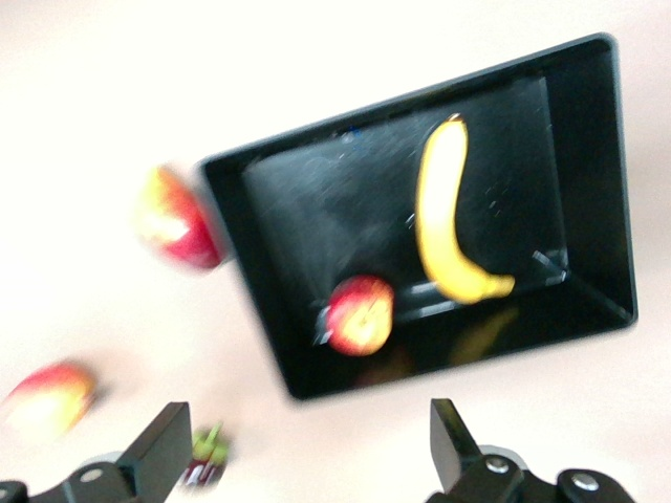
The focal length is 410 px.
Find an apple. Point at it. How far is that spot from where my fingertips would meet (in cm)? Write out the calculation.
Where the fingertips would meet: at (313, 409), depth ~ 16.4 cm
Apple: at (361, 314), depth ~ 39.6 cm
Forward = object depth - fingertip depth = 39.6 - 16.4 = 23.2 cm
Right of the fingertips ~ 3.2 cm
Down from the fingertips ~ -0.5 cm
Straight-line distance = sqrt(forward**2 + right**2 + down**2) = sqrt(23.2**2 + 3.2**2 + (-0.5)**2) = 23.4 cm
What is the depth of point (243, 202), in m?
0.40
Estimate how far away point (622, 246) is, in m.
0.33
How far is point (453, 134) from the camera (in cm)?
39.7
